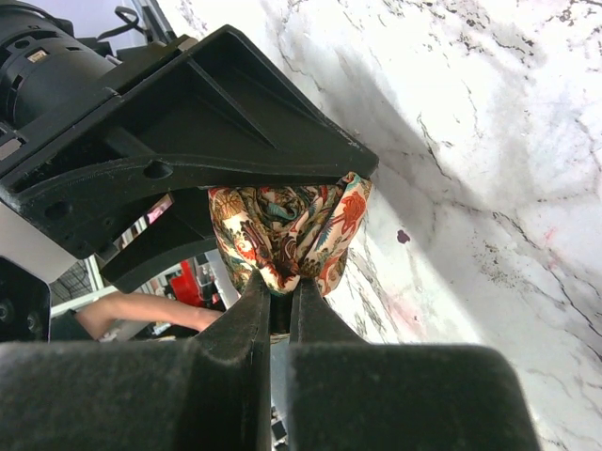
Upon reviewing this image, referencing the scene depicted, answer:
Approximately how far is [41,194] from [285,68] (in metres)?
0.17

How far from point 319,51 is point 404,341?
0.18 metres

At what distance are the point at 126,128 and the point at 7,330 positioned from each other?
93mm

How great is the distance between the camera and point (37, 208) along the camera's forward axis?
0.11 metres

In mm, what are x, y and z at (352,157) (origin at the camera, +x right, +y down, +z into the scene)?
(20, -28, 150)

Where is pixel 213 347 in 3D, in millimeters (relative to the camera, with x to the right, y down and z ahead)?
(-18, 24, 74)

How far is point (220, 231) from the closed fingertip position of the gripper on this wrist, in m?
0.03

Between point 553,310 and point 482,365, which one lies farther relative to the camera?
point 553,310

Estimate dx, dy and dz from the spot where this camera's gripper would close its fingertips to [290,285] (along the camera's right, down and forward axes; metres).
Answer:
(0.002, -0.001, -0.029)

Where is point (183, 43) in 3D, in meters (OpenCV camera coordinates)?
(-0.048, -0.074, 0.147)

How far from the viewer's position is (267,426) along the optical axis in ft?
0.24

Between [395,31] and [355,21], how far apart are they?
27 mm

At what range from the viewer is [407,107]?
158mm

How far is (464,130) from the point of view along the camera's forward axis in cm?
13.7

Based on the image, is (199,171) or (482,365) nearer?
(482,365)

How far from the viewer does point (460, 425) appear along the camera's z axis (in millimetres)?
30

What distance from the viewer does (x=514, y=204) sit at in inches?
5.08

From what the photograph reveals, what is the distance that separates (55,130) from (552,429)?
8.56 inches

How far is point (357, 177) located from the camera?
5.68 inches

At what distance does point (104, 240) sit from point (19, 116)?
2.55 inches

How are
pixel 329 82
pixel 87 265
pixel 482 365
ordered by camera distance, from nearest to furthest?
pixel 482 365
pixel 329 82
pixel 87 265

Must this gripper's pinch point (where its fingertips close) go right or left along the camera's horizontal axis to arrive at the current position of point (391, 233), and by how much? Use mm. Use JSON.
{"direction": "right", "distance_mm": 54}

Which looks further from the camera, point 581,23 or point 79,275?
point 79,275

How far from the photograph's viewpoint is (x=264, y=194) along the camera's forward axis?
140 mm

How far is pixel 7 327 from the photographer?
0.14 m

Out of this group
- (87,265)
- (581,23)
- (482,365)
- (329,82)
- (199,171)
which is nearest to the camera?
(482,365)

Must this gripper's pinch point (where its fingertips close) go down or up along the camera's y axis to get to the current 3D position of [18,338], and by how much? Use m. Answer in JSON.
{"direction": "down", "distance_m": 0.026}
